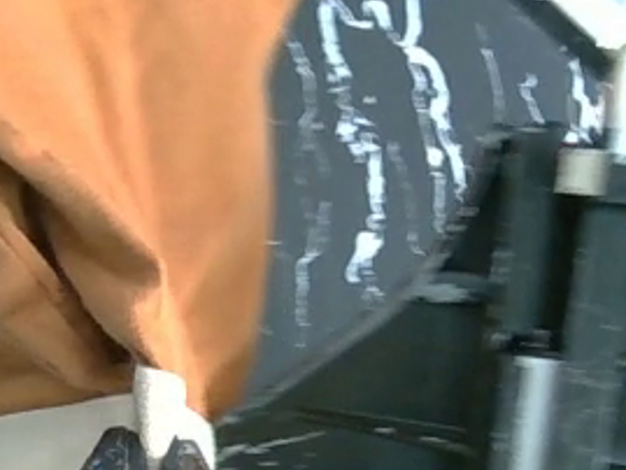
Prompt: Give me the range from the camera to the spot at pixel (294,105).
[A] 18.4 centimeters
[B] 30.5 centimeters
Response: [B]

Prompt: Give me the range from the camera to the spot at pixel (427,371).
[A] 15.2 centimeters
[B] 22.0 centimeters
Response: [B]

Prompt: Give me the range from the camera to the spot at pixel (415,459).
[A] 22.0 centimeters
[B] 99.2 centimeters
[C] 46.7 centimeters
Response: [A]

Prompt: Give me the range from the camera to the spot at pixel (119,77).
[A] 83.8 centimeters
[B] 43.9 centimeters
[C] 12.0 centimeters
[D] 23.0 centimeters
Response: [D]

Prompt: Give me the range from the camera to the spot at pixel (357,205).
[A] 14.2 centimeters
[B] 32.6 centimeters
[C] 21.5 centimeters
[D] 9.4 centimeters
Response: [B]

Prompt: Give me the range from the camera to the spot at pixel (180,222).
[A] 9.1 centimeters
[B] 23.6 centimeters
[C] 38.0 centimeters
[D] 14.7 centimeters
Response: [B]

